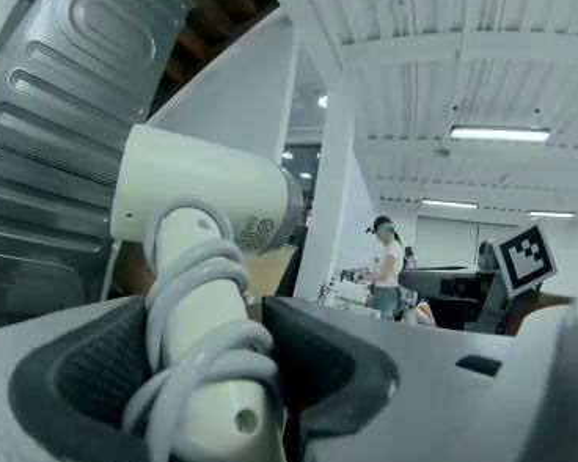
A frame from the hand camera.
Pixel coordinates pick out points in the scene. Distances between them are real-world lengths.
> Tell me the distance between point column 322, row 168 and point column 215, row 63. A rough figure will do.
1.3 m
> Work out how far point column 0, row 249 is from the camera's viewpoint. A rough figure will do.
0.3 m
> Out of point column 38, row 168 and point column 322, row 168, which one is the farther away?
point column 322, row 168
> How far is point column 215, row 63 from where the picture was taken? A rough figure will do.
1.6 m
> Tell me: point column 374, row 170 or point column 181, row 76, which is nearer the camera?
point column 181, row 76
